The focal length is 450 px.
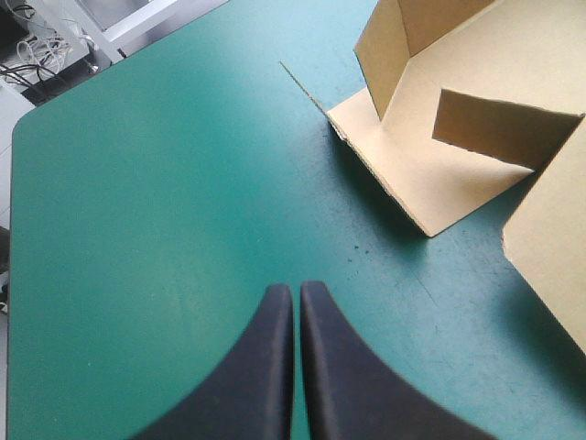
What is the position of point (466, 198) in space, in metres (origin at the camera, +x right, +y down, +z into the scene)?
(0.151, 0.001, 0.388)

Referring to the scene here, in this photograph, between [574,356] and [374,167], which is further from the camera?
[374,167]

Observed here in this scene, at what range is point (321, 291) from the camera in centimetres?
10.7

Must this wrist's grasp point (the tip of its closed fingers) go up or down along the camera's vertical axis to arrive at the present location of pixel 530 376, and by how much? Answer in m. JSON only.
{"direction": "down", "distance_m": 0.091}

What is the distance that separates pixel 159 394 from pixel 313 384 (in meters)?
0.358

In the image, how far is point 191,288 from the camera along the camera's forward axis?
431 mm

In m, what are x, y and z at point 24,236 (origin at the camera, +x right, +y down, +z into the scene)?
(-0.310, 0.046, 0.535)

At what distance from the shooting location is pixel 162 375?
1.308 feet

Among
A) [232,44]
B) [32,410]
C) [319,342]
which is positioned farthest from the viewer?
[232,44]

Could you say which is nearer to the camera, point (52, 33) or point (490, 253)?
point (490, 253)

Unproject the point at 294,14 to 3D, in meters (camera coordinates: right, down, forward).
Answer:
(0.006, -0.233, 0.578)

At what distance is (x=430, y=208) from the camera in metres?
0.394

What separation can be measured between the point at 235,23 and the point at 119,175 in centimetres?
25.3

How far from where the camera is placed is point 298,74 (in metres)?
0.523

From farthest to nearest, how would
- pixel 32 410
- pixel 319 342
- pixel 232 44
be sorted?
pixel 232 44, pixel 32 410, pixel 319 342

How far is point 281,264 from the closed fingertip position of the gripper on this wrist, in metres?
0.295

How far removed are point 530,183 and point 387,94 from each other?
154mm

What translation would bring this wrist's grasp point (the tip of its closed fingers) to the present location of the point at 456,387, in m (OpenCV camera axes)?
(0.117, 0.103, 0.204)

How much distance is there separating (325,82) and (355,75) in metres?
0.034

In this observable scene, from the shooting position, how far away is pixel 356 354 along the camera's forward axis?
0.268 feet

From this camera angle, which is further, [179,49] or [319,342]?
[179,49]

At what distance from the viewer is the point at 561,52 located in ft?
1.397

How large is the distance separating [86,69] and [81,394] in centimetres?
200.0

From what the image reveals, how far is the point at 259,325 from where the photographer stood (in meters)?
0.093

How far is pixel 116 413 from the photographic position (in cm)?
39.5

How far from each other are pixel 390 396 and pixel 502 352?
302mm

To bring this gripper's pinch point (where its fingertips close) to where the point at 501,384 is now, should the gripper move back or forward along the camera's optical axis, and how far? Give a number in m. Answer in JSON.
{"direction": "forward", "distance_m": 0.196}
